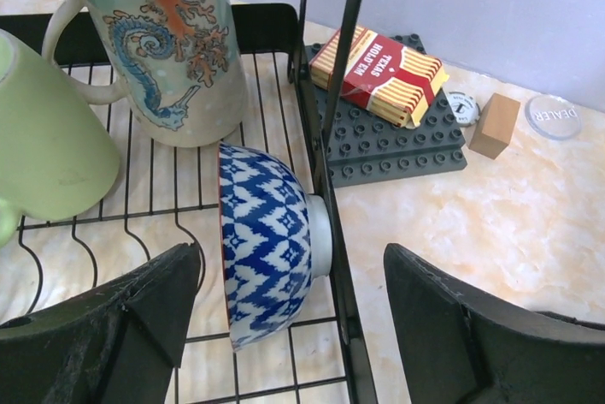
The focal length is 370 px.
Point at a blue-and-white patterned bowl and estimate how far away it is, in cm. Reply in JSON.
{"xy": [266, 241], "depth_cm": 16.4}
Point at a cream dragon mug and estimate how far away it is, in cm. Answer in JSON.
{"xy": [176, 62], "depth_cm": 21.5}
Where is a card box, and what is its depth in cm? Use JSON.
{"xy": [380, 75], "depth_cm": 30.1}
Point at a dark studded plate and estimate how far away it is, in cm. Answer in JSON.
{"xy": [389, 143], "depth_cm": 30.0}
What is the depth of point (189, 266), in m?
0.14
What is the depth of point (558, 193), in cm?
31.5
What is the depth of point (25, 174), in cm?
21.0
